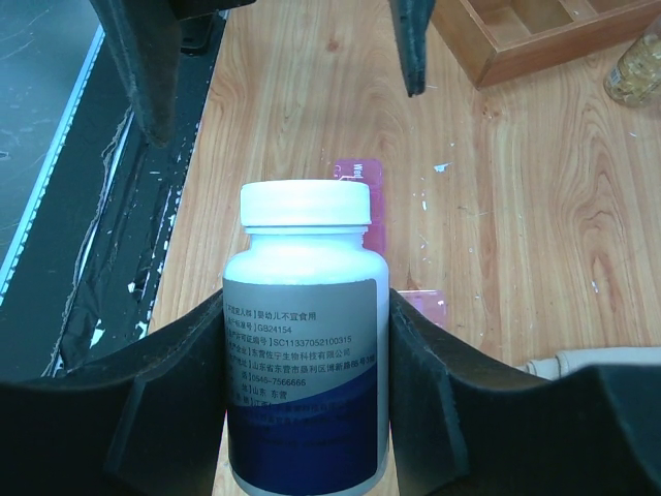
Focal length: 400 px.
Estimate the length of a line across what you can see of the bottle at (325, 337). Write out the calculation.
Actual size ≈ 4.4 cm
Edges: (226, 337), (387, 337)
Size in pixels = 387 - 226 = 161 px
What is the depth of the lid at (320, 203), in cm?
11.2
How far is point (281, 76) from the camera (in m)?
0.396
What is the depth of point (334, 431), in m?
0.101
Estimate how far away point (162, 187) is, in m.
0.351
